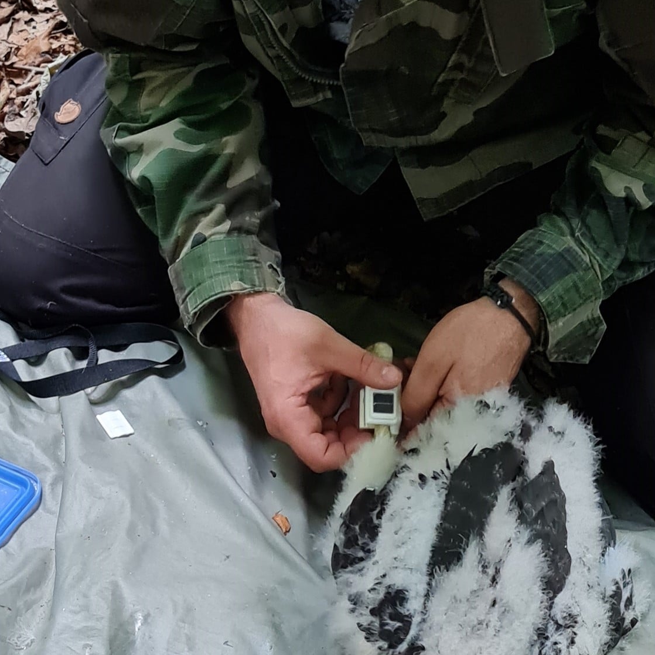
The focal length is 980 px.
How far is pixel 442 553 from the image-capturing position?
1.93 m

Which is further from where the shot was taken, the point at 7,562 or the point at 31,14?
the point at 31,14

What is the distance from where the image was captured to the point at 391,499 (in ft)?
6.65

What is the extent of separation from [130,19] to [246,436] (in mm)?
999

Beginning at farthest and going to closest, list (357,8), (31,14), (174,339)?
(31,14) → (174,339) → (357,8)

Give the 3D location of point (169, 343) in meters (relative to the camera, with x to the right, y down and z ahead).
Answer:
(-0.41, 0.04, 2.64)

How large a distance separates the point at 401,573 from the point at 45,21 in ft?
9.07

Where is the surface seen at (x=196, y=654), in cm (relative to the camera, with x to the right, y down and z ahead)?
(-28, 70, 208)

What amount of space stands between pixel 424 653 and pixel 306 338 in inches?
28.2

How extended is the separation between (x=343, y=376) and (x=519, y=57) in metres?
0.79

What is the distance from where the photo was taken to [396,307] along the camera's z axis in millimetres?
2851

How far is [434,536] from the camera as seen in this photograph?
1.95 metres

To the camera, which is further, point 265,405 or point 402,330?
point 402,330

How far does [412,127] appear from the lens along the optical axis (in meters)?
2.20

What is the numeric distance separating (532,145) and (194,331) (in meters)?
0.90

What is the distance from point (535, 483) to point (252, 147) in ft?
3.41

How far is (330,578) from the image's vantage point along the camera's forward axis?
222 centimetres

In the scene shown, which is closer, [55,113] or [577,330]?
[577,330]

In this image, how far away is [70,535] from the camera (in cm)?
226

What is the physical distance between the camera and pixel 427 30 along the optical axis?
2.01 meters

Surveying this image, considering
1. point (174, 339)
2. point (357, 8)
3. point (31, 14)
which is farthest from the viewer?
point (31, 14)

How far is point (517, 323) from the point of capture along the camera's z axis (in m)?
2.13

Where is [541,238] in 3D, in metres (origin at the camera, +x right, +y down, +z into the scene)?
(0.47, -0.19, 2.13)
